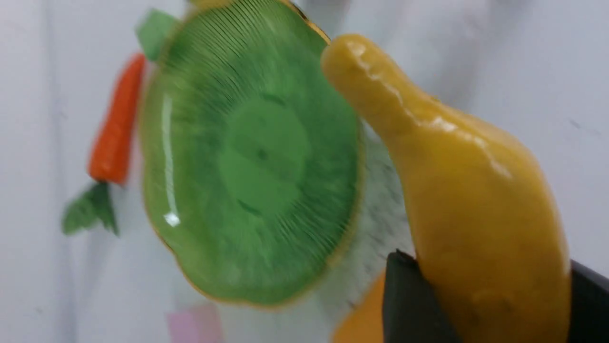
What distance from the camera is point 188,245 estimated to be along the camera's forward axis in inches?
16.30

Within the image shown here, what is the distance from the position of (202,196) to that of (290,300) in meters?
0.158

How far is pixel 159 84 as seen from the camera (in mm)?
418

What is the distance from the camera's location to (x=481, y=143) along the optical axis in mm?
81

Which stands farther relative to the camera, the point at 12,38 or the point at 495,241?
the point at 12,38

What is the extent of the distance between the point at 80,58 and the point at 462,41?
0.494m

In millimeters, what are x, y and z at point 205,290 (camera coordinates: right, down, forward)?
(-91, 101, 382)

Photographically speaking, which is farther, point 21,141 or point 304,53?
point 21,141

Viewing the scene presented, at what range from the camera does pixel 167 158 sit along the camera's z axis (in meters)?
0.437

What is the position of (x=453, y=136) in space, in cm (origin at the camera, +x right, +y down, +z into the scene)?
(2.8, -0.8, 8.3)

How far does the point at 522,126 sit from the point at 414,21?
10.1cm

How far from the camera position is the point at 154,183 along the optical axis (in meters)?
0.429

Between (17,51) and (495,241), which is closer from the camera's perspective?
(495,241)

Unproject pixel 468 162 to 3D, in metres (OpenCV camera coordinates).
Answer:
(0.030, -0.003, 0.080)

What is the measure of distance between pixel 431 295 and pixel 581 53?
25.4 centimetres

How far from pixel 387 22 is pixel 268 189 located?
17.8 cm

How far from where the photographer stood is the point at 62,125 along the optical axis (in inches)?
22.90

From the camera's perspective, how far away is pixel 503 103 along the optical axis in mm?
296

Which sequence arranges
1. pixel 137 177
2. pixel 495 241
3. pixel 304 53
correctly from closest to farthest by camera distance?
pixel 495 241, pixel 304 53, pixel 137 177

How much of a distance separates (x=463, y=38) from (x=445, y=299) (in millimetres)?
244

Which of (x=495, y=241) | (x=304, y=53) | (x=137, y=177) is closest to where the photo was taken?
(x=495, y=241)

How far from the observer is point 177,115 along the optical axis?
44.0 cm

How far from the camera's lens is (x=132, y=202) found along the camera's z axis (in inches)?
19.75
